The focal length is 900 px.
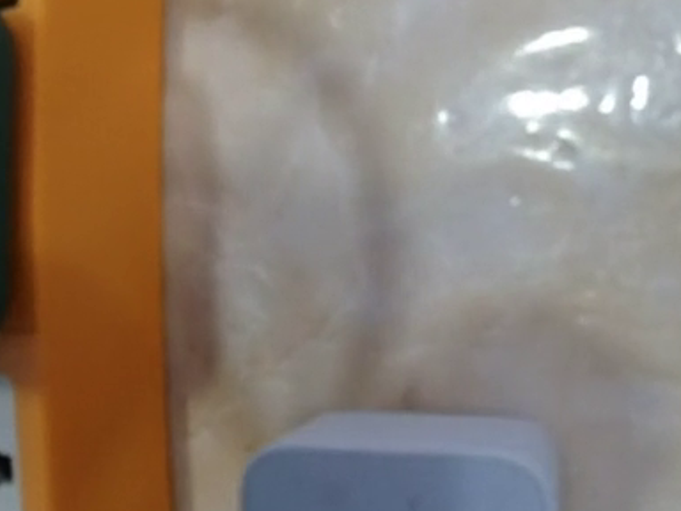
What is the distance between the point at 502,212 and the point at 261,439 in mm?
62

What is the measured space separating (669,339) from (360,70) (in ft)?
0.221

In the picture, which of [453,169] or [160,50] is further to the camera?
[160,50]

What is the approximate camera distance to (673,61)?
0.127 metres

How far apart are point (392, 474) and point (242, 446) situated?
0.183 ft

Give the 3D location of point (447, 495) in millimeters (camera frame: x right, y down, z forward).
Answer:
(14, 31, 115)

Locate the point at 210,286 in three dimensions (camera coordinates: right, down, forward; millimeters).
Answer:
(-24, 6, 169)

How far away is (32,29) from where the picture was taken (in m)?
0.144

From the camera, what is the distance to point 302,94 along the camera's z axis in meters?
0.157

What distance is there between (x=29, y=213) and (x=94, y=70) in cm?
2.9

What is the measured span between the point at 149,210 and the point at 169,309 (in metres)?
0.019

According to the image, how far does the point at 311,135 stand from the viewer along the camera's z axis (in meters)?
0.157

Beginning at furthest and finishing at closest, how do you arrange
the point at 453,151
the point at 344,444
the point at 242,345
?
the point at 242,345 → the point at 453,151 → the point at 344,444

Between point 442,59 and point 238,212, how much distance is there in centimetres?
4.7

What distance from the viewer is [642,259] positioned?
0.130m

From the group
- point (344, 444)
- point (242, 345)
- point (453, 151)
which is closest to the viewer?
point (344, 444)

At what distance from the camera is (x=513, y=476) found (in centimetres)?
11.3

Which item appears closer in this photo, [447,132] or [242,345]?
[447,132]

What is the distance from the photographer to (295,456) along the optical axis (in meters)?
0.121

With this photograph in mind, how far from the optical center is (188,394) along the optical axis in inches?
6.78

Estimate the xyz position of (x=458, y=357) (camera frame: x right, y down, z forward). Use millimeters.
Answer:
(19, 17, 145)

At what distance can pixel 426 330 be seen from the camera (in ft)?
0.485

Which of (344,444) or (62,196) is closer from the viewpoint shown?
(344,444)
